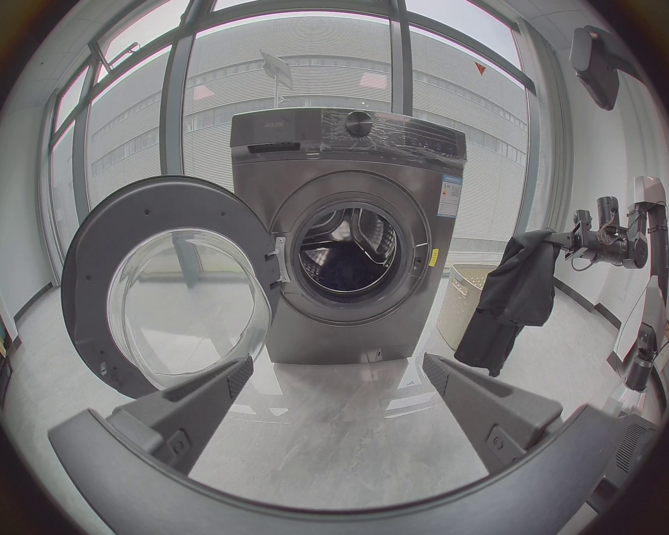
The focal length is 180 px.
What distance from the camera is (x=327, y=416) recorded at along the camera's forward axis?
19.53 inches

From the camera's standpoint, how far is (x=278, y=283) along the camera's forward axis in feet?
1.477

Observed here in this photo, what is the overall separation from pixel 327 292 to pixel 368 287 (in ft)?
0.457

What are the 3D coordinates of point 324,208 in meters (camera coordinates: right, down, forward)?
(-0.024, -0.139, 0.419)

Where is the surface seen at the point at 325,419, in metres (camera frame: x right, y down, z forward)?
(-0.028, 0.502, 0.486)

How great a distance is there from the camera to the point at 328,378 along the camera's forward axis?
0.634m

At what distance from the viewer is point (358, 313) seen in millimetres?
567

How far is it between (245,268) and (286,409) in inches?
20.75

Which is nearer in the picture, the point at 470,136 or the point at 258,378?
the point at 258,378

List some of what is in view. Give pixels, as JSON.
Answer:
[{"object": "drum", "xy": [346, 249]}]

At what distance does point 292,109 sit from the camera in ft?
1.029

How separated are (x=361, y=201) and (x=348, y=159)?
0.336 feet

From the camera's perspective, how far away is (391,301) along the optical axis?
554 mm

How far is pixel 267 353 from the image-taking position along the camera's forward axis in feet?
2.353

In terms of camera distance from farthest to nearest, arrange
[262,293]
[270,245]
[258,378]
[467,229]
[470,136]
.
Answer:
[467,229], [470,136], [258,378], [270,245], [262,293]

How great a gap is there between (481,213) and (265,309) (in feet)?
5.803

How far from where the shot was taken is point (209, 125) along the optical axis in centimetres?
83.8

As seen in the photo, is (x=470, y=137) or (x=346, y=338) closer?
(x=346, y=338)
